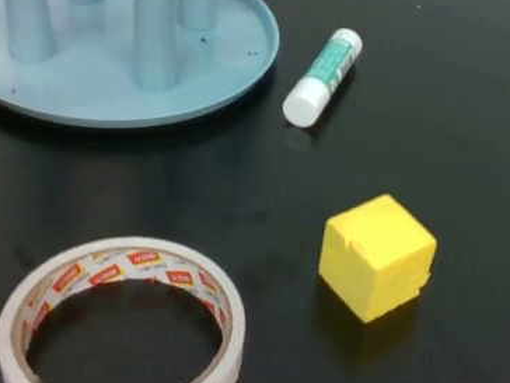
Question: Which way does the small yellow block at pixel (377, 253) travel if it's shoved inward, toward the photo's middle, left or right?
Answer: left

Question: Should a planner that only sees the left half of the picture be able to grasp the small yellow block at pixel (377, 253)?
Answer: no

